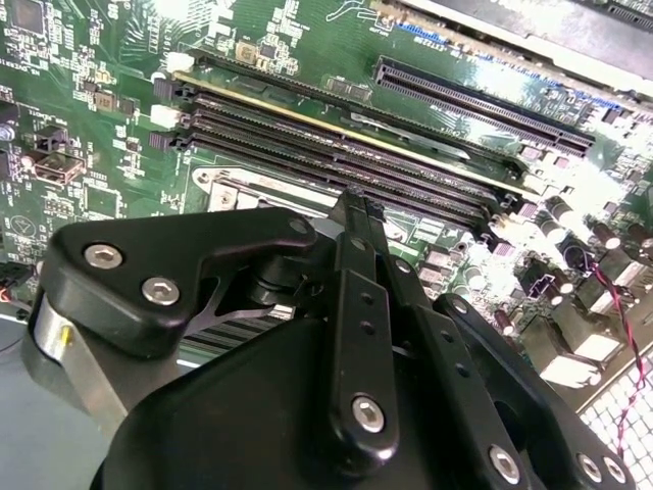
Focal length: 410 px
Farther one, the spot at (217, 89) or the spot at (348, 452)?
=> the spot at (217, 89)
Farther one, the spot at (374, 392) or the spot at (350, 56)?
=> the spot at (350, 56)
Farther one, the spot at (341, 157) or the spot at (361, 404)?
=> the spot at (341, 157)
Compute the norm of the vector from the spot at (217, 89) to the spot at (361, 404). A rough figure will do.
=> 11 centimeters
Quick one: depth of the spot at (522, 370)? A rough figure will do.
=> 10 centimeters
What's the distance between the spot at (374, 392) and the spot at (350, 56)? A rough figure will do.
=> 13 centimeters
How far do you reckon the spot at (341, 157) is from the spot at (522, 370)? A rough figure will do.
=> 11 centimeters
